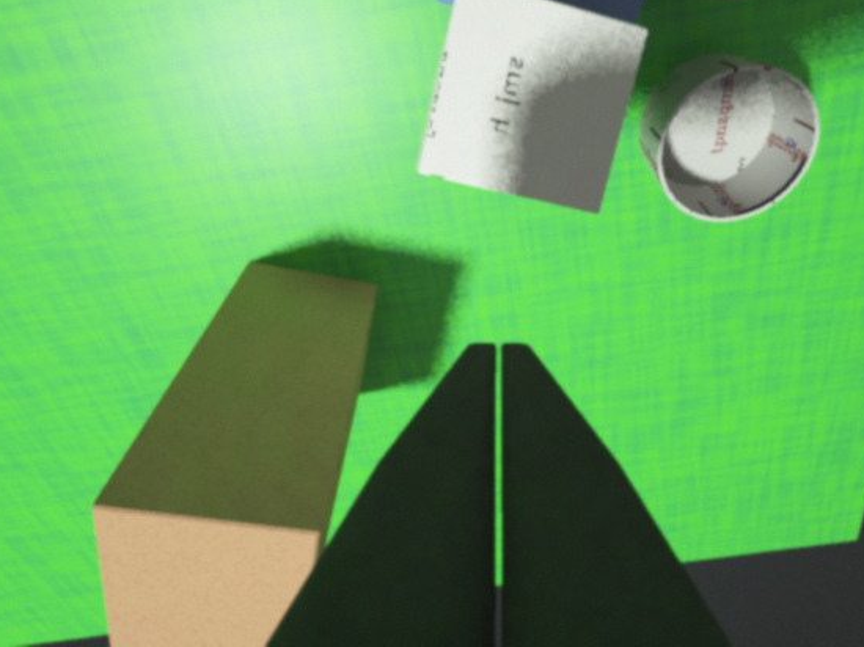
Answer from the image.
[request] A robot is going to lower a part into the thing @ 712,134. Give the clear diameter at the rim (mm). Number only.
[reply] 62
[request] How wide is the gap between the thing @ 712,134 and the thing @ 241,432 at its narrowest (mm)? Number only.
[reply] 146
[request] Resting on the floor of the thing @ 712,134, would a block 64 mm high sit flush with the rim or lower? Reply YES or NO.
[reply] NO.
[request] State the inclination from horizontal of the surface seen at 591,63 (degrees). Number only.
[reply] 20
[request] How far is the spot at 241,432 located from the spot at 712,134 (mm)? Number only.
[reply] 234
